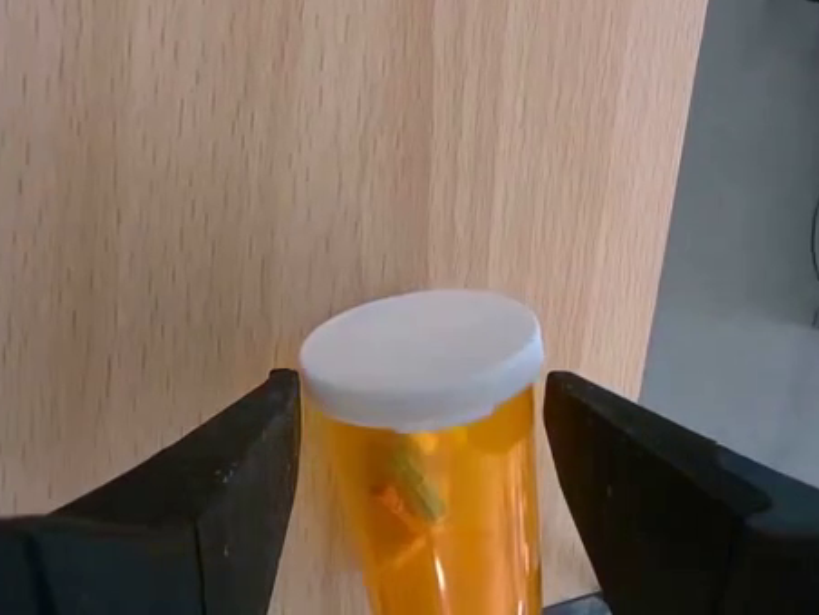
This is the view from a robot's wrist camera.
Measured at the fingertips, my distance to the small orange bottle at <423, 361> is 0.6 centimetres.
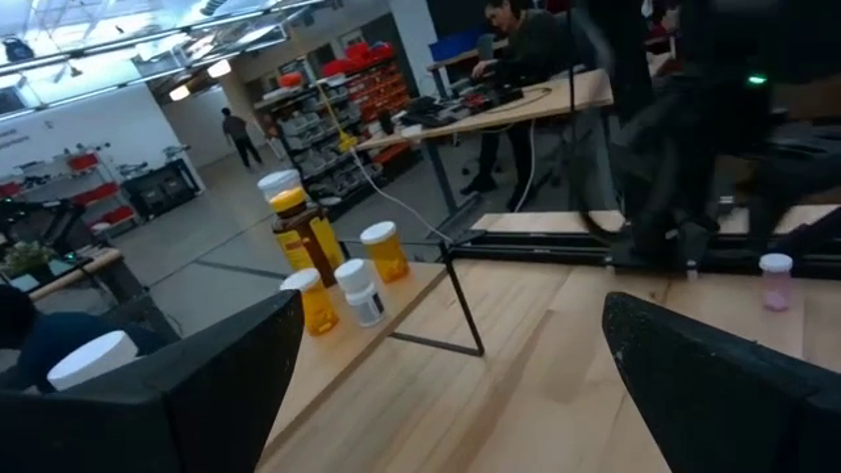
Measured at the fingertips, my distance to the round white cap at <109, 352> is 32.7 centimetres.
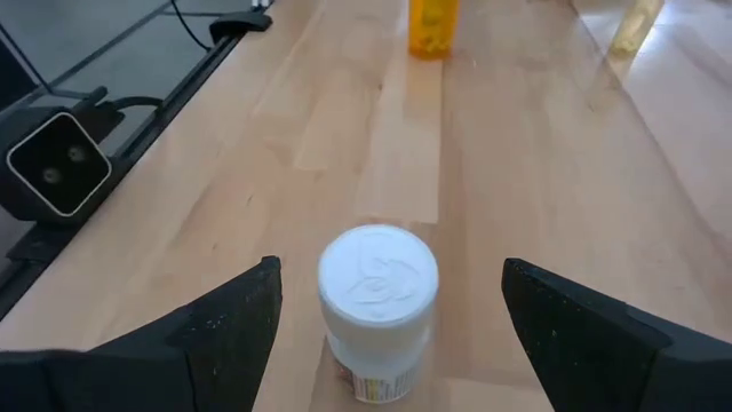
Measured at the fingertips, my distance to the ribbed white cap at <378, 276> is 1.2 centimetres.
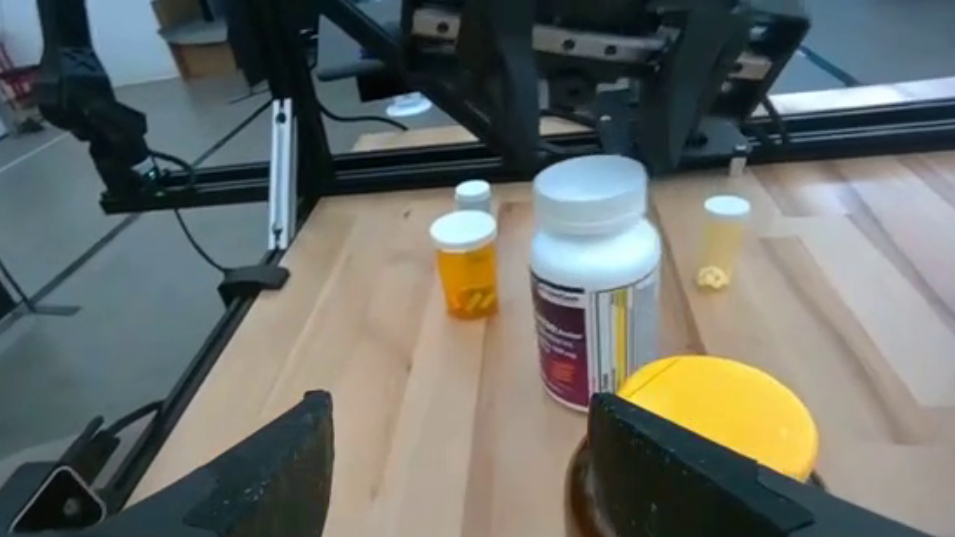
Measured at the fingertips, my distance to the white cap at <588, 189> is 18.2 centimetres.
